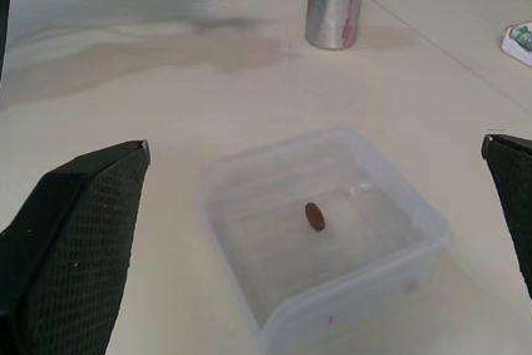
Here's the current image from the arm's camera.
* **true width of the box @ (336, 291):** 12 cm.
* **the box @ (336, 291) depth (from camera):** 24 cm.
